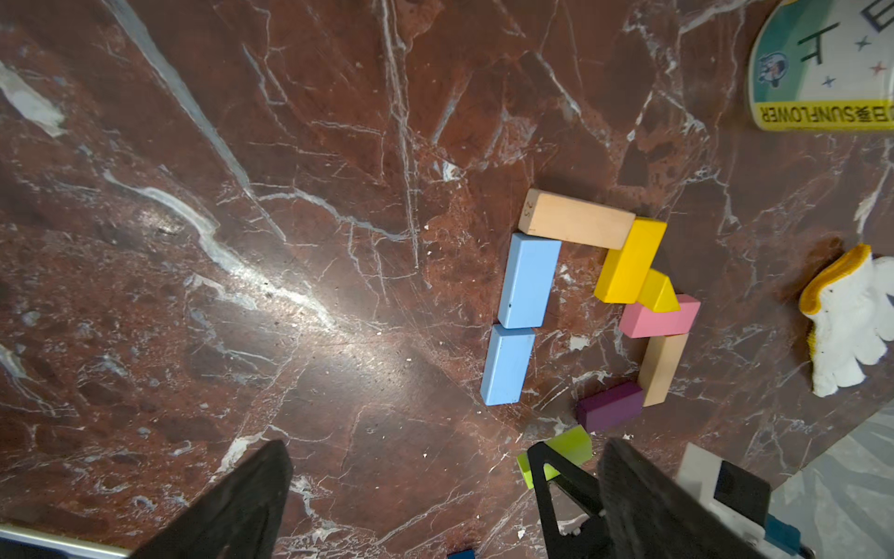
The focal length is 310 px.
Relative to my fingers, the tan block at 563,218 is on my right.
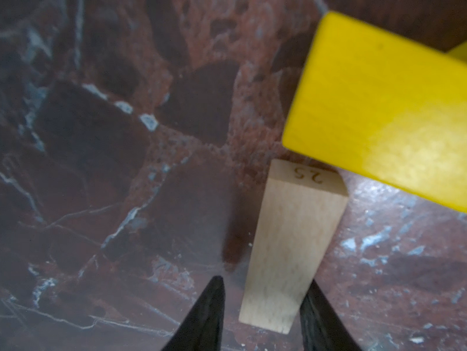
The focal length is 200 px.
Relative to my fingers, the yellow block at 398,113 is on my right.
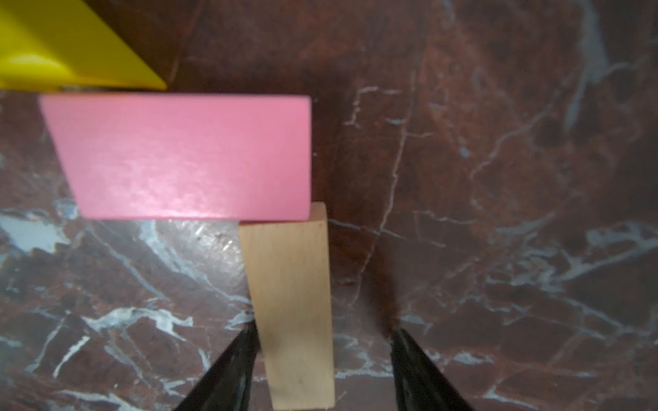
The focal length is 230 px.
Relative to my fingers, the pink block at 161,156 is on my left.
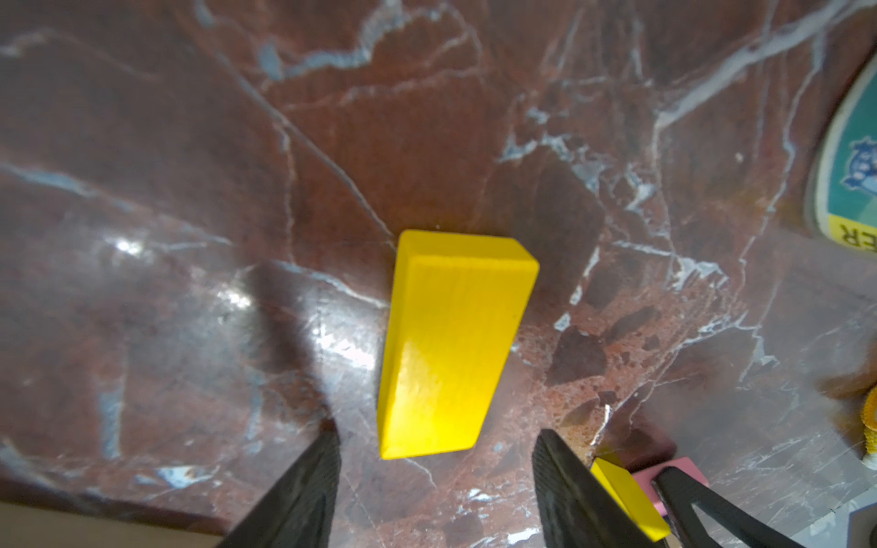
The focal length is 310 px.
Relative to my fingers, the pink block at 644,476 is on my right.
